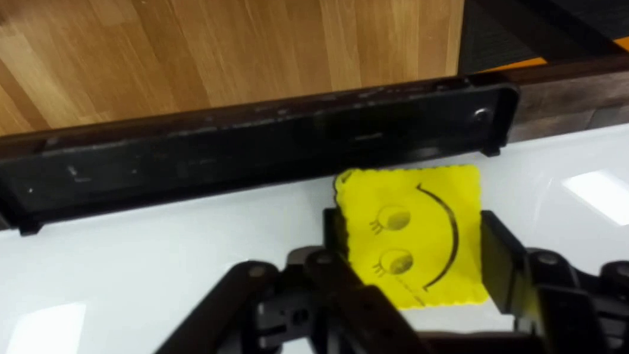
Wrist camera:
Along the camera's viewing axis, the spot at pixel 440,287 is 0.15 metres out.
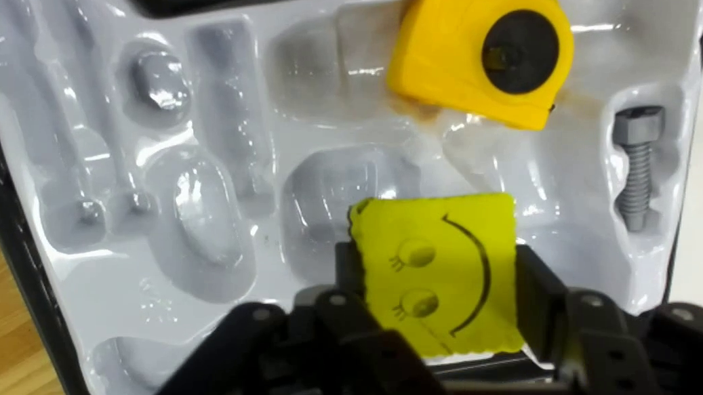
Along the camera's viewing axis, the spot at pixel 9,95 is 0.18 metres out.
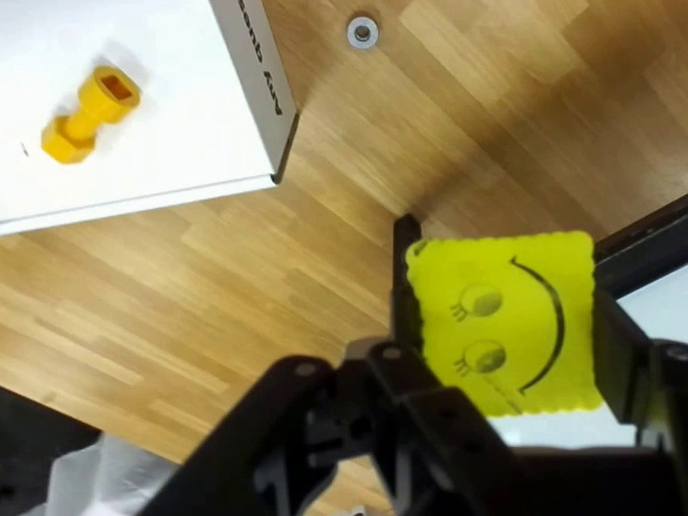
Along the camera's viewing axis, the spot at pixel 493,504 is 0.07 metres out.
